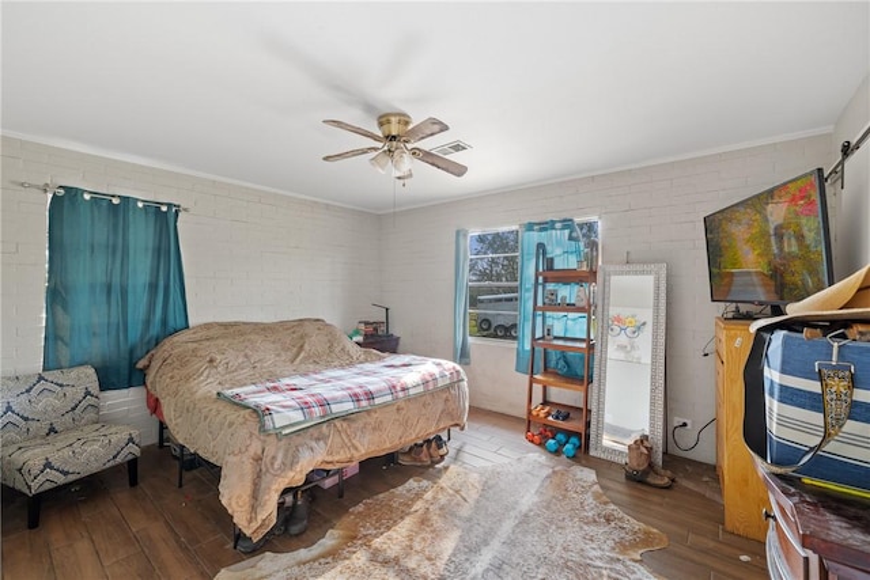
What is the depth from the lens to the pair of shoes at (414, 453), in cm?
300.0
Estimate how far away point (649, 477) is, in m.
2.707
